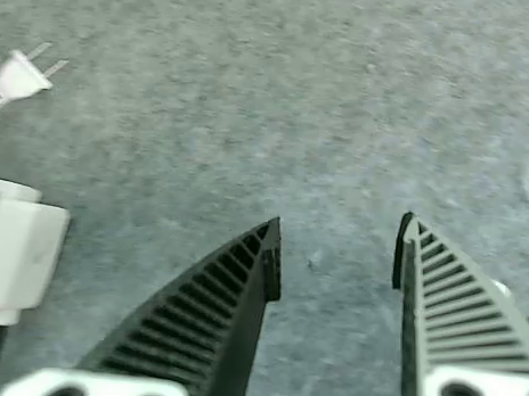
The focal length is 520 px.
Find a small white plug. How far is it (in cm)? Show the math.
Pixel: (19, 79)
Opposite edges: (5, 60), (22, 97)
Size in pixels = √((22 − 5)² + (97 − 60)²) = 41 px
True size ≈ 2.0 cm
Depth = focal length × true size / size in pixels = 520 × 2.0 / 41 = 25.4 cm
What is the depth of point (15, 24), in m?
0.297
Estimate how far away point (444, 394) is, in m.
0.076
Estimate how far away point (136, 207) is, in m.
0.256
